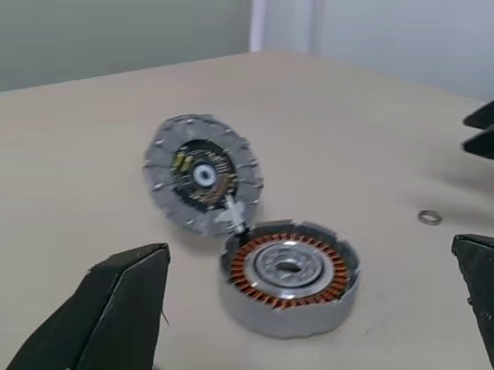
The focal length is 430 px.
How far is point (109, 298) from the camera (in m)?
0.071
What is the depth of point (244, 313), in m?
0.239
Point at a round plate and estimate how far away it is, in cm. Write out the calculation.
Location: (200, 166)
Edges: (151, 144), (255, 206)
Apparent size = sqrt((255 - 151)**2 + (206 - 144)**2) = 121 px
True size ~ 8.0 cm
Distance from the camera = focal length * true size / apparent size = 430 * 8.0 / 121 = 28.4 cm
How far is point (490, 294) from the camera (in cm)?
8.9
